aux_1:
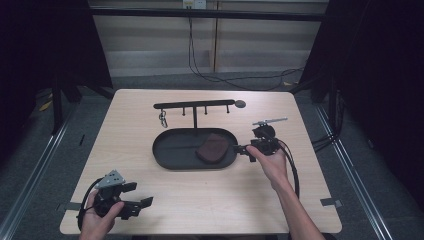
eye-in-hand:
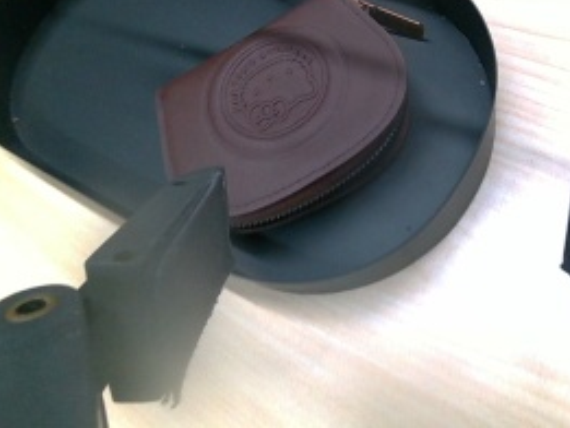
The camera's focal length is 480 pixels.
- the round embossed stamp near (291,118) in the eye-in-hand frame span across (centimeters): 4.6
